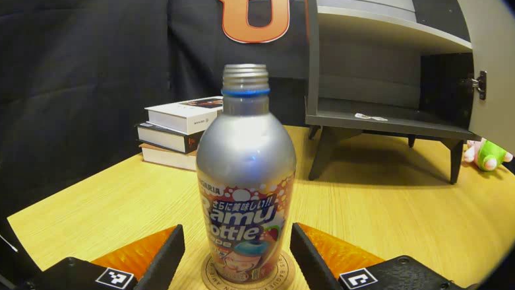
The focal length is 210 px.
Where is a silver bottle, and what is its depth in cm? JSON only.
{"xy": [245, 162], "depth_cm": 11.0}
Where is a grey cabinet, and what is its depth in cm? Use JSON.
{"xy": [384, 119], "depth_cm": 31.5}
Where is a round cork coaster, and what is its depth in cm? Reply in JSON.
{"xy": [248, 289], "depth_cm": 15.0}
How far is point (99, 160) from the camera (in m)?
0.649
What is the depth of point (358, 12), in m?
0.239
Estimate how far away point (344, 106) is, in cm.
43.2
